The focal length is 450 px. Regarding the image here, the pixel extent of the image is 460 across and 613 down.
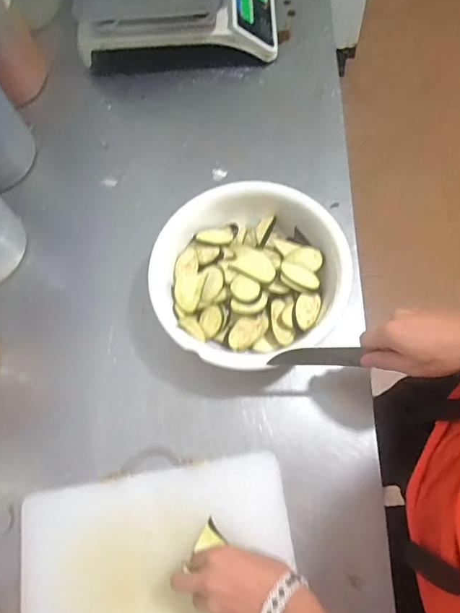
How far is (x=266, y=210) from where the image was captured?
24.35 inches

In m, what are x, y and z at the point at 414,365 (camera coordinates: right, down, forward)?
(0.187, 0.060, 0.441)

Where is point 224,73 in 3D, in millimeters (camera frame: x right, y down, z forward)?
(-7, -408, 787)

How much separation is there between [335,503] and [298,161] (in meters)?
0.536

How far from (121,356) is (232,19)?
1.869 ft

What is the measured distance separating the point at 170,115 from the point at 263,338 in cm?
44.3

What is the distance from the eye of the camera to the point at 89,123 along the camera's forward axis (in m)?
0.772

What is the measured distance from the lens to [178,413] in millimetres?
586

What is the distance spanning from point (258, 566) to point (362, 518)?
17.2cm

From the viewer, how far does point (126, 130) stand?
0.762m

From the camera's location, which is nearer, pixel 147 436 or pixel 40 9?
pixel 147 436

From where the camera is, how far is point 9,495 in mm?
588

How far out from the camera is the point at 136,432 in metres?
0.582

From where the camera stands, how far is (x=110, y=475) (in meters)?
0.558

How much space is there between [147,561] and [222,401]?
0.200 meters

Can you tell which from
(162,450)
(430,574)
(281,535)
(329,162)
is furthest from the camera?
(329,162)

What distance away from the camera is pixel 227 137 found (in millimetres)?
766

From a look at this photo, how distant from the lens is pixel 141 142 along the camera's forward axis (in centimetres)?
76.0

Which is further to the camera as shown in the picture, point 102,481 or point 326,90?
point 326,90

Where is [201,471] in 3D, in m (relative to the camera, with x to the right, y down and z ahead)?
(-0.034, 0.202, 0.552)

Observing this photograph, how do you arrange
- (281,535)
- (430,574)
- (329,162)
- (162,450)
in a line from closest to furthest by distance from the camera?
1. (430,574)
2. (281,535)
3. (162,450)
4. (329,162)

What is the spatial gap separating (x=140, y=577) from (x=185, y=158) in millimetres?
612

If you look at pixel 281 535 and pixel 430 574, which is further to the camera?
pixel 281 535
